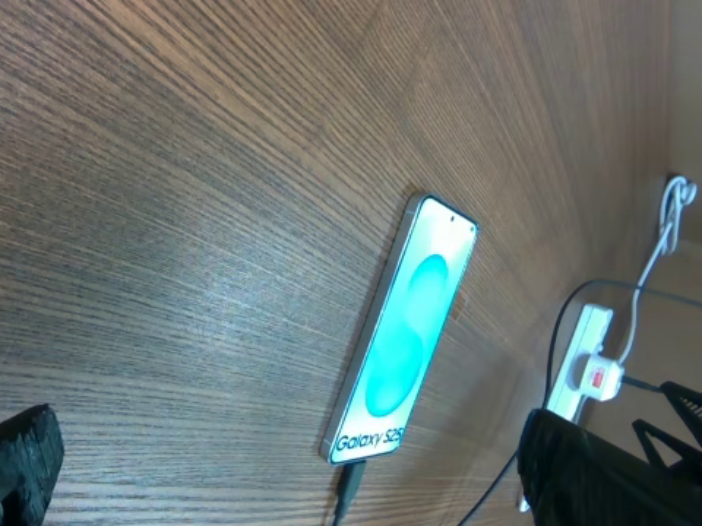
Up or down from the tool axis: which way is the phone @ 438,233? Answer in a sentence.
In gripper coordinates, pointing straight at the phone @ 438,233 requires the gripper to move down.
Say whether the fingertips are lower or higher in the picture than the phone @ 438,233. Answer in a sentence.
In the picture, the fingertips appear lower than the phone @ 438,233.
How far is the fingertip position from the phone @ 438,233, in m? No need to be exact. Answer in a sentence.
The distance separating the phone @ 438,233 from the fingertips is 0.18 metres.
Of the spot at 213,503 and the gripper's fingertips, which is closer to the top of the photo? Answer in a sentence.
The gripper's fingertips are closer to the top edge than the spot at 213,503.
